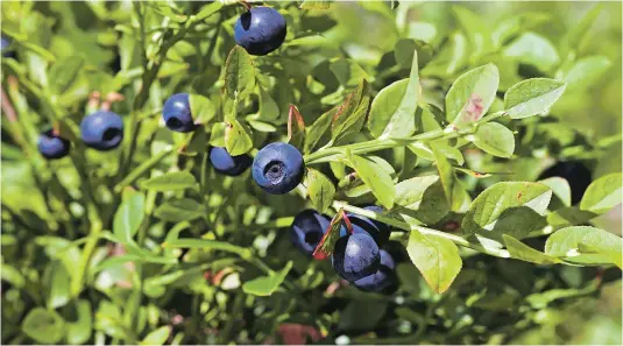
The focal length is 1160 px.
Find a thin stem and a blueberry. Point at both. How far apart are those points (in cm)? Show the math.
Thin stem: pixel (422, 228), depth ≈ 18.0 cm
Blueberry: pixel (260, 30), depth ≈ 18.6 cm
Difference across the image ≈ 4.0 cm
Depth difference = 18.6 − 18.0 = 0.6 cm
Total distance = √(difference across the image² + depth difference²) = √(4.0² + 0.6²) = 4.0 cm
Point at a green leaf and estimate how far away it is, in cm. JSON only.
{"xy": [508, 210], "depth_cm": 18.1}
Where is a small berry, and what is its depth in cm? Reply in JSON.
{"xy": [278, 168], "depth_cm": 17.5}
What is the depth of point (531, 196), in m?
0.181
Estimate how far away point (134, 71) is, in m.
0.241
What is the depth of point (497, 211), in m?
0.181
